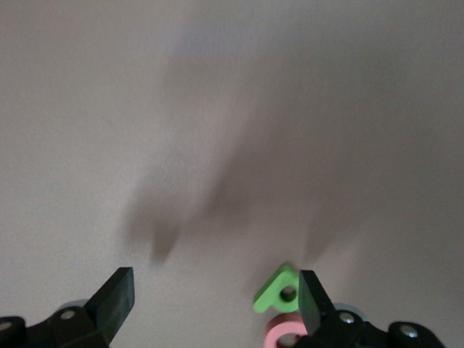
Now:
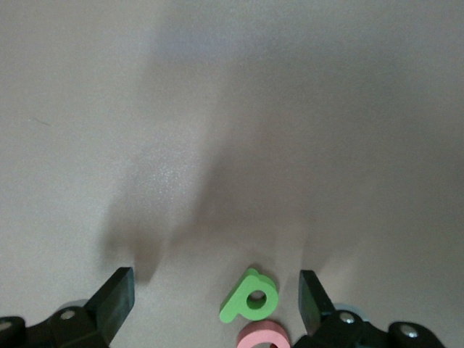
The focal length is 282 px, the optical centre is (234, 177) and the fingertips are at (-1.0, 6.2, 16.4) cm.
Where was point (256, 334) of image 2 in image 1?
[284, 325]
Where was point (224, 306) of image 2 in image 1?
[258, 298]
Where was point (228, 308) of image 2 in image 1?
[261, 300]
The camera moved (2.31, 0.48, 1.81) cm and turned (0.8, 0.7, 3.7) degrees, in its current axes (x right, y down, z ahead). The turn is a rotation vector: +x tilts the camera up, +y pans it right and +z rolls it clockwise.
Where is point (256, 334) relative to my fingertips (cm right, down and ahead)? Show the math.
Match in image 1: (284, 325)
Lens distortion: small
Corrected for the turn = (284, 325) rotated by (-0.8, -0.7, -3.7) degrees = (290, 326)
Parallax in x = 290 - 256 = 34 px
Pixels from centre = 290 - 234 = 56 px
Depth = (focal length * move right - pixels from centre * move ahead) / parallax = (282 * 2.31 - 56 * 1.81) / 34 = (651.42 - 101.36) / 34 = 550.06 / 34 = 16.2 cm
Right of the camera = (x - centre x) * depth / focal length = (256 - 234) * 16.2 / 282 = 1.3 cm
Down from the camera = (y - centre y) * depth / focal length = (334 - 177) * 16.2 / 282 = 9.0 cm
From the fingertips = (right, down, depth) - fingertips = (1.3, 9.0, 16.2) - (-1.0, 6.2, 16.4) = (2.3, 2.8, -0.2) cm
Is that point where the fingertips would close? no
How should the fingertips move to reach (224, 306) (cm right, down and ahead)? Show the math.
Match in image 1: (258, 298)
Lens distortion: small
Corrected for the turn = (258, 298) rotated by (-0.8, -0.7, -3.7) degrees = (263, 301)
Parallax in x = 263 - 224 = 39 px
Pixels from centre = 263 - 234 = 29 px
Depth = (focal length * move right - pixels from centre * move ahead) / parallax = (282 * 2.31 - 29 * 1.81) / 39 = (651.42 - 52.49) / 39 = 598.93 / 39 = 15.4 cm
Right of the camera = (x - centre x) * depth / focal length = (224 - 234) * 15.4 / 282 = -0.5 cm
Down from the camera = (y - centre y) * depth / focal length = (306 - 177) * 15.4 / 282 = 7.0 cm
From the fingertips = (right, down, depth) - fingertips = (-0.5, 7.0, 15.4) - (-1.0, 6.2, 16.4) = (0.5, 0.8, -1.0) cm
Is that point where the fingertips would close? yes
